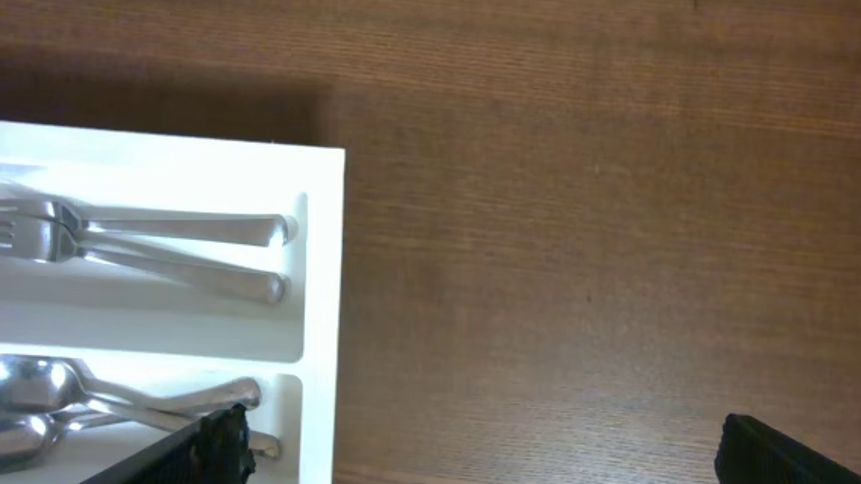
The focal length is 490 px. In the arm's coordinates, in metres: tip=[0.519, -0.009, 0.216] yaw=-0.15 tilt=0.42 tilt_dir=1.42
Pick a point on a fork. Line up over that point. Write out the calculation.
Fork: pixel (35, 240)
Going straight down, the gripper lands at: (482, 309)
Error right in the image: about -0.274 m
Error up in the image: about 0.042 m
Image right, in the arm's axes = (cos(yaw), sin(yaw)) = (cos(-0.15), sin(-0.15)) = (0.989, -0.149)
Image up, in the arm's axes = (-sin(yaw), cos(yaw)) = (0.149, 0.989)
Move = error right * image right + error up * image up = -0.274 * (0.989, -0.149) + 0.042 * (0.149, 0.989) = (-0.265, 0.082) m
Goal = tip + move = (0.519, -0.009) + (-0.265, 0.082) = (0.254, 0.073) m
Length of the move = sqrt((-0.265)^2 + 0.082^2) = 0.277 m
Lined up already (within 0.02 m)? 0.277 >= 0.02, so no
